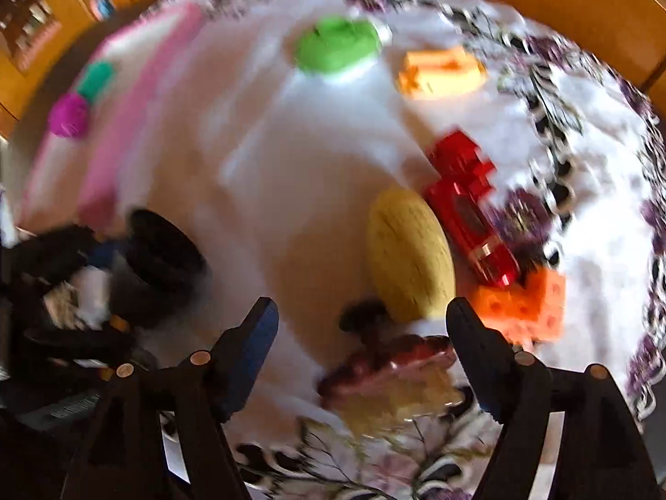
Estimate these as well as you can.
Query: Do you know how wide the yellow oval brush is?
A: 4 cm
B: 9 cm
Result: A
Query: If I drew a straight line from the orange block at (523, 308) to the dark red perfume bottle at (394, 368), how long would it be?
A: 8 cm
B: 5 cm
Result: A
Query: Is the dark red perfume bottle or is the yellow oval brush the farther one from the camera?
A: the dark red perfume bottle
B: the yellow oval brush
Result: B
